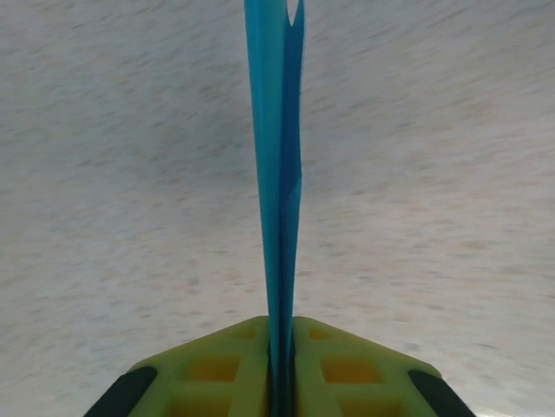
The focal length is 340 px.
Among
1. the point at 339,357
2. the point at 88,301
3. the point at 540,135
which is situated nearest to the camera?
the point at 339,357

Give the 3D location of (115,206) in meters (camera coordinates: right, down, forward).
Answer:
(-0.110, -0.001, 0.229)

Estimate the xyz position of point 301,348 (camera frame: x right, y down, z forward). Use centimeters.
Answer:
(0.5, 3.0, 7.1)

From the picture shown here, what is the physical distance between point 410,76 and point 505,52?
0.05m

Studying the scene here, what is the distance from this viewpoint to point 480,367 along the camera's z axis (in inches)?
7.23

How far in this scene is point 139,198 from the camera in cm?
22.6

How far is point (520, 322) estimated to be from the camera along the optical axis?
7.12 inches

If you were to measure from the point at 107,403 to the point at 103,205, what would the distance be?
202 millimetres

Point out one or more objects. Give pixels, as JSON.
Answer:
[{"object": "paper plane", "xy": [279, 174]}]

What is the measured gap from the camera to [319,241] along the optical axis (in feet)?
0.66

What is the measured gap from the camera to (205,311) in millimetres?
214

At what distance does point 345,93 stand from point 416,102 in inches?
1.63

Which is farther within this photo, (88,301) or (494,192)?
(88,301)

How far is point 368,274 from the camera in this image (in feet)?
0.65

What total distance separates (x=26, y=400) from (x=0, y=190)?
0.497 feet

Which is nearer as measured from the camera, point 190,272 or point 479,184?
point 479,184

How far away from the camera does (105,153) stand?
0.760ft

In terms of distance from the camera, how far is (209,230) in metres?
0.22
